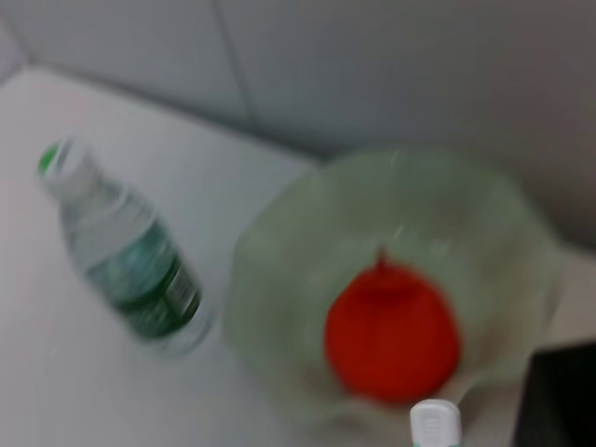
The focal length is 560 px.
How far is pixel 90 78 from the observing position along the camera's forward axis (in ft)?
2.25

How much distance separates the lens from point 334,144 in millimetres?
505

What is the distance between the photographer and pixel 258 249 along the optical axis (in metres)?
0.42

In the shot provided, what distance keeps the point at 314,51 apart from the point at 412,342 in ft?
0.75

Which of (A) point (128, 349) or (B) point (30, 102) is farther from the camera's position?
(B) point (30, 102)

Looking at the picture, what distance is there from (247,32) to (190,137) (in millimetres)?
193

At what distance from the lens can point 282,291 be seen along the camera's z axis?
0.43 meters

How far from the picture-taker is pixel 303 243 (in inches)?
17.40

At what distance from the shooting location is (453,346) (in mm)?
358

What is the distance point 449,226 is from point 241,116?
23.8 centimetres

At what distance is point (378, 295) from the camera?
1.172ft

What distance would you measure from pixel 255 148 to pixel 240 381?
0.25 metres

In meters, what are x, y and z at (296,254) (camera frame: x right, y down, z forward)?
(-0.006, 0.023, 0.440)

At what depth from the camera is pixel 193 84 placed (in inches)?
21.86

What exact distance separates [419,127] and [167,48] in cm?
25.8

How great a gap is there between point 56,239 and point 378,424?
0.38 meters

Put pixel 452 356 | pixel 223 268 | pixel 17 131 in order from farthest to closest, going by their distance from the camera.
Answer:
pixel 17 131 → pixel 223 268 → pixel 452 356

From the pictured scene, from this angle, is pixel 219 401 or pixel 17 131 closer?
pixel 219 401

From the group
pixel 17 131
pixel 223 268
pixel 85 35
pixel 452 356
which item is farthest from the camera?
pixel 17 131

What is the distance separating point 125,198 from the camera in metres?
0.36

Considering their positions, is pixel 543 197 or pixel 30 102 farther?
pixel 30 102

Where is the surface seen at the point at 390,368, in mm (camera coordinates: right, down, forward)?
(52, 86, 340)

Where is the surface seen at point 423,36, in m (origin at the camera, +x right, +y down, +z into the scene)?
(0.078, -0.123, 0.371)
